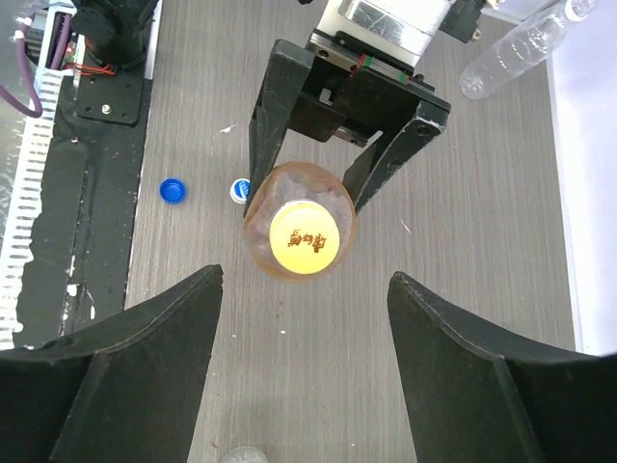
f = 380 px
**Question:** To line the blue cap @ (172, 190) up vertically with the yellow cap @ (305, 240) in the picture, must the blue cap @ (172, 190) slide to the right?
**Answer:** yes

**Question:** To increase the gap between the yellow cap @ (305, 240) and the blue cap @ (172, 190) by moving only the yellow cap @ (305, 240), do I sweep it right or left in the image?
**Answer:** right

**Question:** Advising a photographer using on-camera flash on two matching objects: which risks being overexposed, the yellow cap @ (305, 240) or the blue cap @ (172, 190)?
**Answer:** the yellow cap

